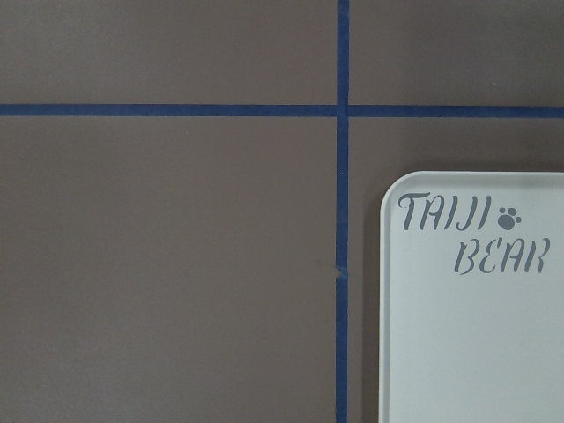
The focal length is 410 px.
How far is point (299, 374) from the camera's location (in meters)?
0.348

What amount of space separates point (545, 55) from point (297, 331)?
314 mm

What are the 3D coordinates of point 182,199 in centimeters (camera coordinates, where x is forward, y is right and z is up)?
(34.5, -8.4, 1.2)

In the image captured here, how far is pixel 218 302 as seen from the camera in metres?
0.347

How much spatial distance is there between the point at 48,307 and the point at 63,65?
0.205 meters

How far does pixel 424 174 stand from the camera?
13.16 inches

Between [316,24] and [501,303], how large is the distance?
281 millimetres

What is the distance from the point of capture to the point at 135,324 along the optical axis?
1.140 ft

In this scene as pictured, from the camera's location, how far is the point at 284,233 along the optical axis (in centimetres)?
34.6

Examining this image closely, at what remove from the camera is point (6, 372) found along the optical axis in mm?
348

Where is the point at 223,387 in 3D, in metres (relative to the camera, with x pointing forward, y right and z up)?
(0.348, -0.050, -0.148)

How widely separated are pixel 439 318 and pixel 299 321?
0.387 feet

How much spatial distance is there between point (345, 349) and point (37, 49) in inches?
14.24

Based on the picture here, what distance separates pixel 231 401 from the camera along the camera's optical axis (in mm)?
349

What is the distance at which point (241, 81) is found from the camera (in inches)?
13.49

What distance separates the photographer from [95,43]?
341mm

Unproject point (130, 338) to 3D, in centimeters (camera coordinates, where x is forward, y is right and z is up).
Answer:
(34.8, -12.9, -10.6)

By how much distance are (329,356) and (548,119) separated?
27.3 centimetres
